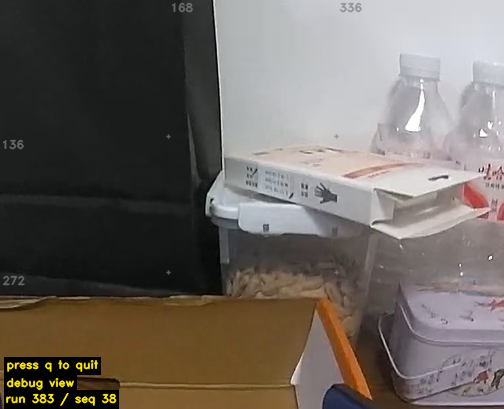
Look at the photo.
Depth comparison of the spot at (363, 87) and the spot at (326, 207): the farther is the spot at (363, 87).
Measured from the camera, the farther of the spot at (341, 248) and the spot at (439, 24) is the spot at (439, 24).
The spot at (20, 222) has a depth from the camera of thirty-three centimetres.
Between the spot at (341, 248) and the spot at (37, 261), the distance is twenty-one centimetres.
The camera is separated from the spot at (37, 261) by thirty-three centimetres.
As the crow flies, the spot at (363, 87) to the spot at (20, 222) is twenty-nine centimetres.
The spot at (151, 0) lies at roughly twenty-seven centimetres from the camera.
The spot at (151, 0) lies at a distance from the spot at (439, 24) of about twenty-three centimetres.
